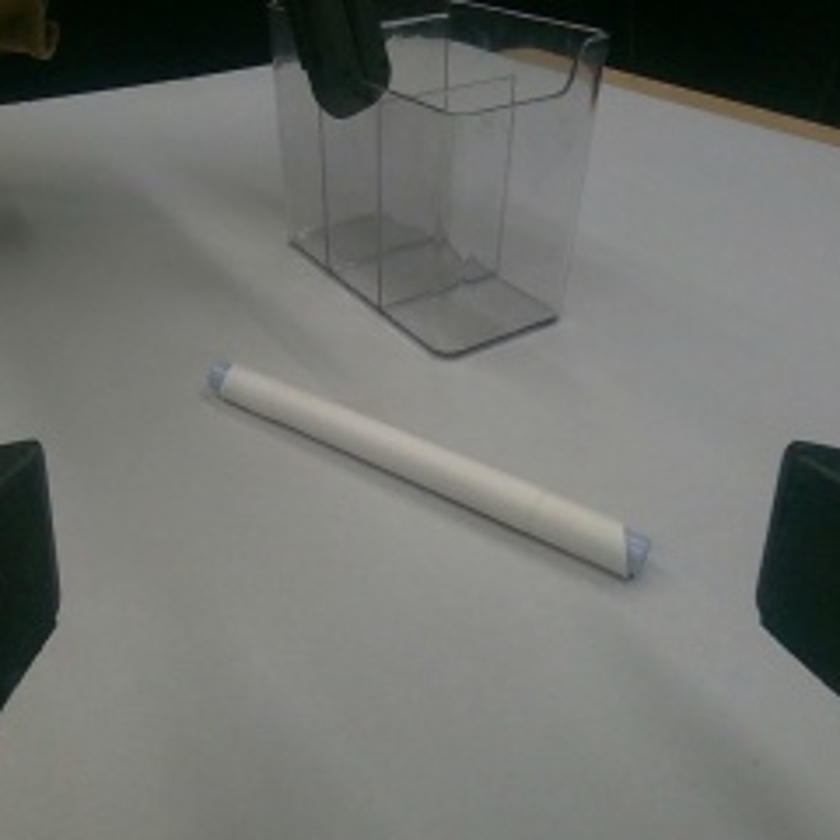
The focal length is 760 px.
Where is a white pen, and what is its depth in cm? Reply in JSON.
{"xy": [530, 509], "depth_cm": 20.1}
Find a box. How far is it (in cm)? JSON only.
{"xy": [432, 183], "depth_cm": 24.0}
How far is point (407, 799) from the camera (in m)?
0.15
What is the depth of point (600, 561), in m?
0.19
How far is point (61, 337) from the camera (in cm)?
29.7
